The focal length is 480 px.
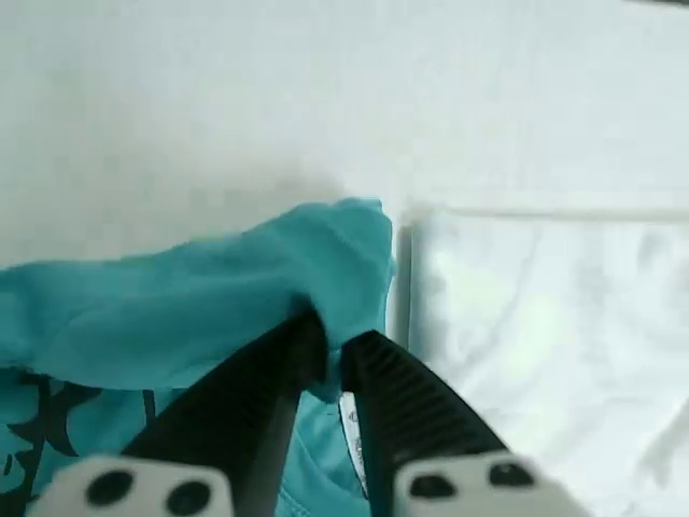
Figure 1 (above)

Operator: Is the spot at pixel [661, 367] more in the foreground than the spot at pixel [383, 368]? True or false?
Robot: false
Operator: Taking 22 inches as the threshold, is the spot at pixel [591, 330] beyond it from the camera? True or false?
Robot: false
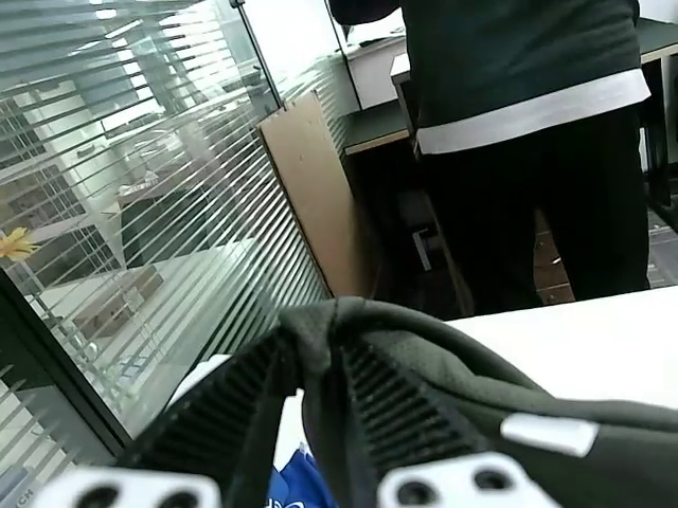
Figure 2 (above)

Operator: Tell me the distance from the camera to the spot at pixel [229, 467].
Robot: 3.2 inches
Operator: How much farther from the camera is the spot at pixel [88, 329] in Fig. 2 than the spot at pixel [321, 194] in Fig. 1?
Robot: 21.0 inches
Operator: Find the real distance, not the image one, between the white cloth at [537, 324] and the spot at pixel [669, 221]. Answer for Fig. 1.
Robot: 3.9 inches
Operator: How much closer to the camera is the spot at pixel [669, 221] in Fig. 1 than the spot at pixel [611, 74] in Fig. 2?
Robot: 19.7 inches
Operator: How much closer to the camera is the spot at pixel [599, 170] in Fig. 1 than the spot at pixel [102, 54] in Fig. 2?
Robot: 27.7 inches
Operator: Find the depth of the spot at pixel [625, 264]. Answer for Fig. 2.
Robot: 36.5 inches
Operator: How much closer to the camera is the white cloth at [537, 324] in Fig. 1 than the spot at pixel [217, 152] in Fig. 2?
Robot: 42.4 inches
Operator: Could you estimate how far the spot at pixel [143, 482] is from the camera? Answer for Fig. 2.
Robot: 2.8 inches
